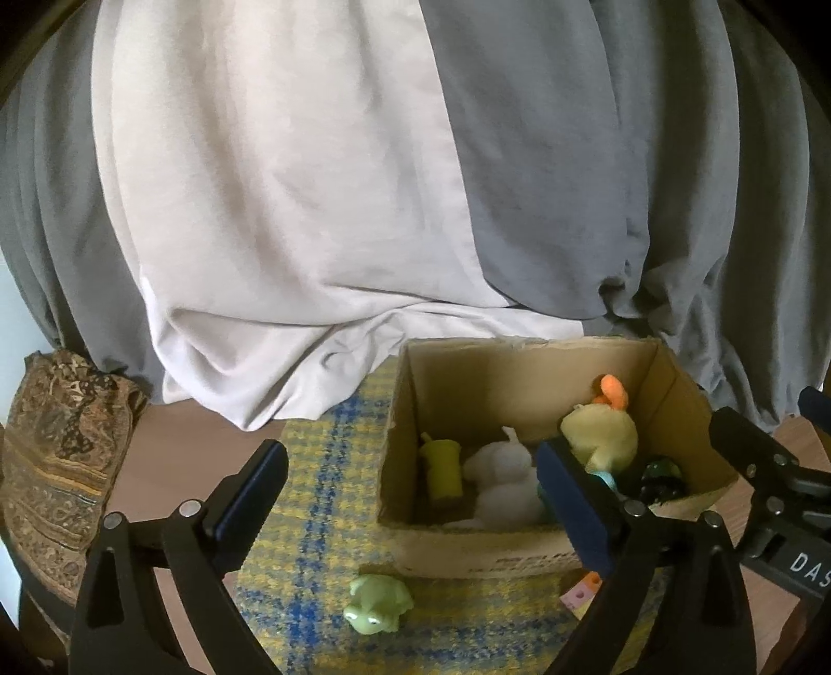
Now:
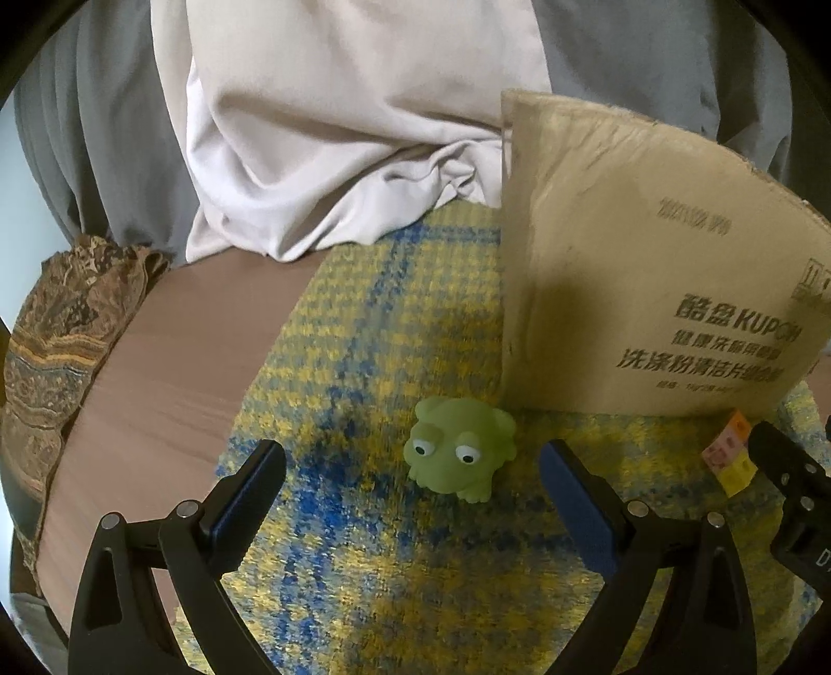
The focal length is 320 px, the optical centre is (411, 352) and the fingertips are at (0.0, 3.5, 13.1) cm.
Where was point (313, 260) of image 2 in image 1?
[272, 427]
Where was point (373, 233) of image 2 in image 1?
[318, 410]
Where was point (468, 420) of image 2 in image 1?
[378, 594]
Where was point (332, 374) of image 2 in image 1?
[298, 548]
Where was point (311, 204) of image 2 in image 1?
[264, 391]
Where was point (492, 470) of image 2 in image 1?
[395, 619]
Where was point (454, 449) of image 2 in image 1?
[367, 618]
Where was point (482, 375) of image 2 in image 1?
[394, 553]
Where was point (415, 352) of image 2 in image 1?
[351, 534]
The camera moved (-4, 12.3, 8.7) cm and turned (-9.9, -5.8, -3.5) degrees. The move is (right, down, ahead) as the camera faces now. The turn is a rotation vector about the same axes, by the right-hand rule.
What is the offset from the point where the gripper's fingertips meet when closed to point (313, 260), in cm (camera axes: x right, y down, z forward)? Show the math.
In image 1: (272, 427)
Lens distortion: too large to triangulate
Estimated depth ≈ 31.8 cm
Right of the camera ≈ -10.4 cm
Down from the camera ≈ -9.8 cm
Offset = (right, down, depth) − fingertips = (-10.4, -9.8, 31.8) − (0.0, 3.5, 13.1) = (-10.4, -13.3, 18.7) cm
Between the fingers? no
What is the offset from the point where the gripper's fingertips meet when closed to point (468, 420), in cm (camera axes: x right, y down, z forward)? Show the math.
In image 1: (378, 594)
Lens distortion: too large to triangulate
Estimated depth ≈ 13.6 cm
Right of the camera = (x − centre x) × depth ÷ focal length = (468 − 411) × 13.6 ÷ 320 = 2.4 cm
Down from the camera = (y − centre y) × depth ÷ focal length = (420 − 352) × 13.6 ÷ 320 = 2.9 cm
Offset = (right, down, depth) − fingertips = (2.4, 2.9, 13.6) − (0.0, 3.5, 13.1) = (2.4, -0.6, 0.5) cm
Between the fingers? maybe
